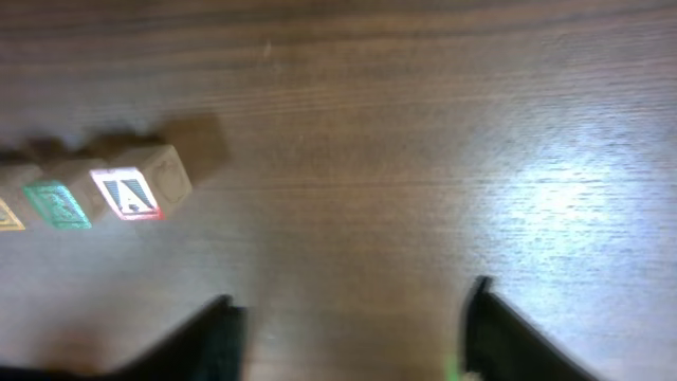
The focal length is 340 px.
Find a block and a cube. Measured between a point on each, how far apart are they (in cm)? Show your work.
Block: pixel (144, 185), depth: about 17.0 cm
Cube: pixel (17, 174), depth: about 20.7 cm
Gap across the image: about 9.9 cm
Depth gap = 20.7 - 17.0 = 3.7 cm
Straight-line distance = sqrt(gap across the image^2 + depth gap^2) = sqrt(9.9^2 + 3.7^2) = 10.6 cm
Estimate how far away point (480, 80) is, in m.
0.147
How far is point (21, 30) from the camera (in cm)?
16.8
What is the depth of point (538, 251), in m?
0.193
